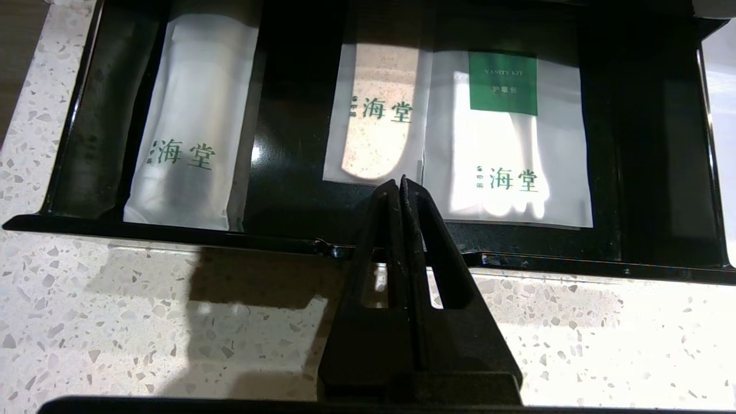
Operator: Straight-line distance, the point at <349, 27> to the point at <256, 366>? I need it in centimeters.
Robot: 14.3 centimeters
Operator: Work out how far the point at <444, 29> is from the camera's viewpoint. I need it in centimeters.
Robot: 15.7 centimeters
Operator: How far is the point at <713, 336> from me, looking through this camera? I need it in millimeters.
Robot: 159 millimeters
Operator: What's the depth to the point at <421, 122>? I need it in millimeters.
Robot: 151 millimeters
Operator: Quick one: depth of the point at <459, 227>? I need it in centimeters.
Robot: 14.6 centimeters
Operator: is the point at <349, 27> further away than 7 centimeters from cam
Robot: yes
